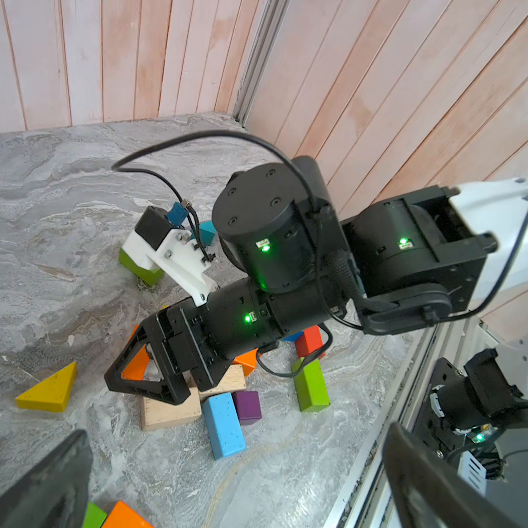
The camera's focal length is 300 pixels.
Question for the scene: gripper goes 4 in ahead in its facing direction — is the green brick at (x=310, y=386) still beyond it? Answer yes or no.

Yes

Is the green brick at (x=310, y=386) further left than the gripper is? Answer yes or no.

No

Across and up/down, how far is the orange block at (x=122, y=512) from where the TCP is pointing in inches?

Move 3.8 in left and 7.7 in down.

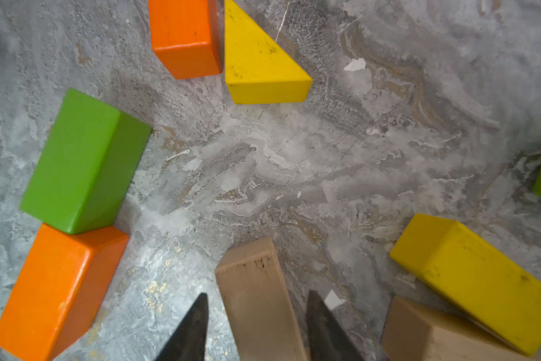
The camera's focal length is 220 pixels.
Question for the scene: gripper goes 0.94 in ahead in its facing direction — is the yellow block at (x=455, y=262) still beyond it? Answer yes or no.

No

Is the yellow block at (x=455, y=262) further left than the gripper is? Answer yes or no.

No

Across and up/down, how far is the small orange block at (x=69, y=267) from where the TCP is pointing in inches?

Move 3.6 in left and 0.2 in up.

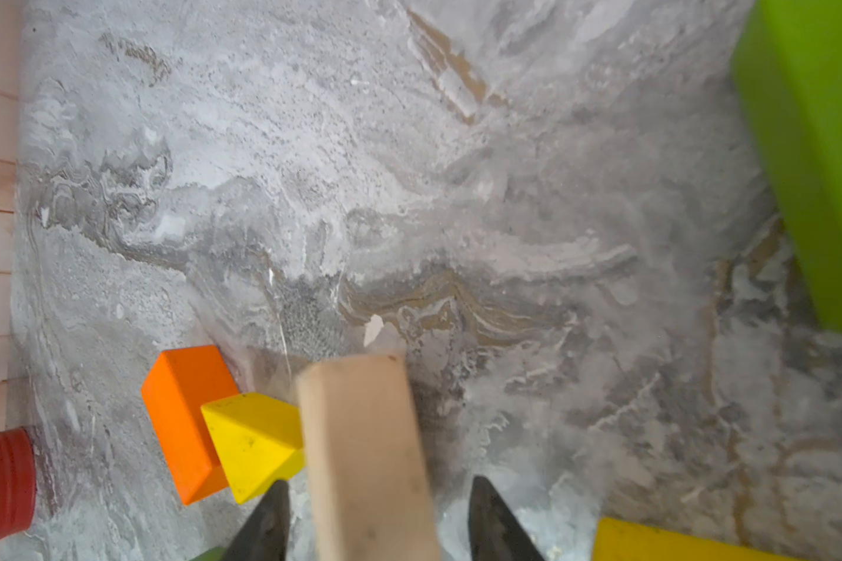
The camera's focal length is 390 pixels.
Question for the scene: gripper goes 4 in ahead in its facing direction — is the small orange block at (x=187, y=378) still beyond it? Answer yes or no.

No

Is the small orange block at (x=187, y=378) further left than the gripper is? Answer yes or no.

Yes

